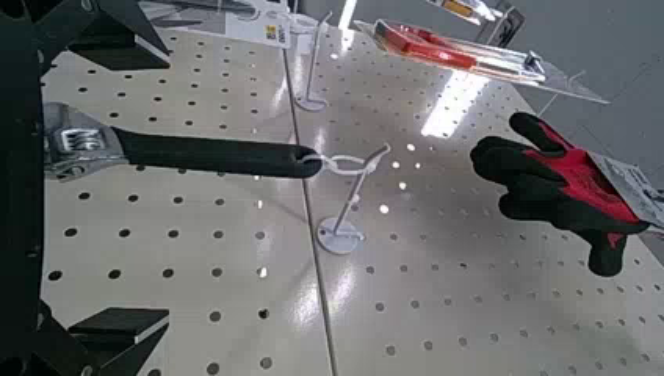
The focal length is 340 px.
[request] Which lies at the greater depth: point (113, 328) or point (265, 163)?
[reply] Point (265, 163)
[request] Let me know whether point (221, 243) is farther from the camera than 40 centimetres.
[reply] No
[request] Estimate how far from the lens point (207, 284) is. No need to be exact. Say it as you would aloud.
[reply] Twenty-one centimetres
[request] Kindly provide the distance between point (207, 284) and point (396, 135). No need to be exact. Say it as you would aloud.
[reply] Twenty-six centimetres
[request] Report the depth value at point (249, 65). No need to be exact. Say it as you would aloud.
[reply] Thirty-nine centimetres
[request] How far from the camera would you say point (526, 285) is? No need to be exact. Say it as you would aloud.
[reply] Twenty-nine centimetres
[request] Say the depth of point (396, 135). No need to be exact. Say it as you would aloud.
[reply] Thirty-eight centimetres
